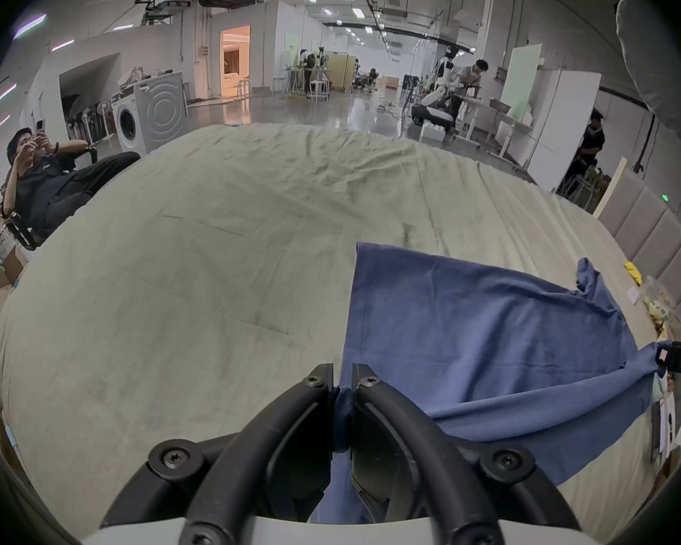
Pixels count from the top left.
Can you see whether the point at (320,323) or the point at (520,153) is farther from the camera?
Probably the point at (520,153).
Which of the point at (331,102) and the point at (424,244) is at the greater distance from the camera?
I think the point at (331,102).
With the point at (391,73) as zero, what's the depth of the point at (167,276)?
About -4251 millimeters.
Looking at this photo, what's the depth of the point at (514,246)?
Somewhere near 338 millimeters.
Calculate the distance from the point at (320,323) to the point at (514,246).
Close to 372 millimeters.
